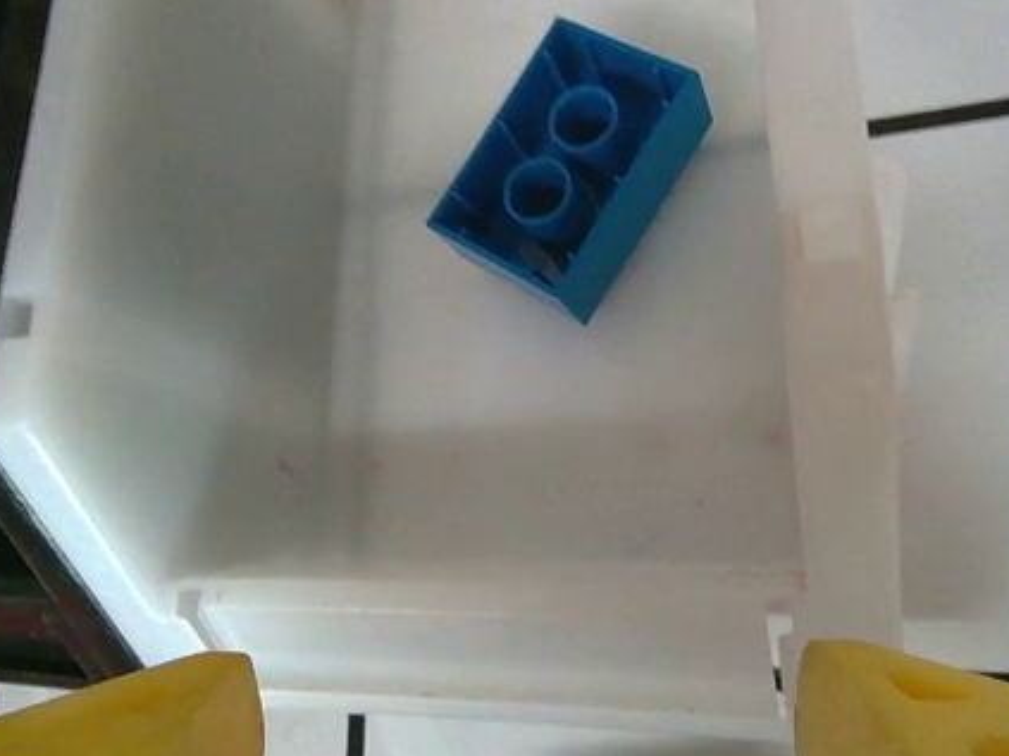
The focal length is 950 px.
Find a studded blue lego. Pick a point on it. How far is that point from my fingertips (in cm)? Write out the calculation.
Where the fingertips would meet: pixel (523, 698), depth ≈ 9.3 cm
Studded blue lego: pixel (602, 125), depth ≈ 18.1 cm
Ahead = object depth - fingertip depth = 18.1 - 9.3 = 8.8 cm
Right of the fingertips ≈ 1.7 cm
Down from the fingertips ≈ -7.8 cm
Distance = √(ahead² + right² + down²) = √(8.8² + 1.7² + (-7.8)²) = 11.9 cm
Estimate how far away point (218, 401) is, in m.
0.159
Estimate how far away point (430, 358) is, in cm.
19.7
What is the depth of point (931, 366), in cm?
16.4
